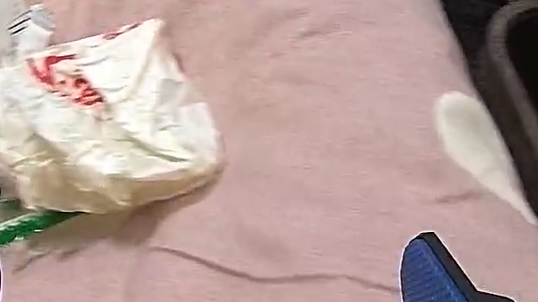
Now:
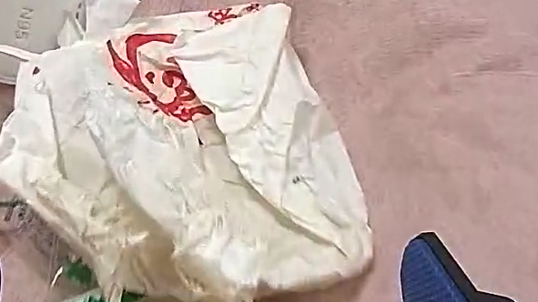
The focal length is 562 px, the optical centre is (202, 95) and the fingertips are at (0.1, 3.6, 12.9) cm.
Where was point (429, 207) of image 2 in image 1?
[263, 131]
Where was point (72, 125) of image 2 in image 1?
[4, 109]
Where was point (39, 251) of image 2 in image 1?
out of view
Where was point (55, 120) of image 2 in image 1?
out of view
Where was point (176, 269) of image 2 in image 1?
[73, 183]
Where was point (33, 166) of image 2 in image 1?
out of view
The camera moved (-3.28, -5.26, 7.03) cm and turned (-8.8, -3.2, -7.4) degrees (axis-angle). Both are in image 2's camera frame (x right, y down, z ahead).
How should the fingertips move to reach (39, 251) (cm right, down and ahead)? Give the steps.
Match in image 1: out of view, so can't triangulate
Estimated depth ≈ 19.3 cm
Right of the camera ≈ -5.9 cm
Down from the camera ≈ 5.7 cm
Offset = (right, down, depth) - fingertips = (-5.9, 5.7, 19.3) - (0.1, 3.6, 12.9) = (-6.0, 2.1, 6.4) cm
Between the fingers? no
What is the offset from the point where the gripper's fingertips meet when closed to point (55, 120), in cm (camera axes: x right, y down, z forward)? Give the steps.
Match in image 1: out of view, so can't triangulate
Estimated depth ≈ 17.3 cm
Right of the camera ≈ -4.7 cm
Down from the camera ≈ 0.8 cm
Offset = (right, down, depth) - fingertips = (-4.7, 0.8, 17.3) - (0.1, 3.6, 12.9) = (-4.8, -2.8, 4.4) cm
Between the fingers? no
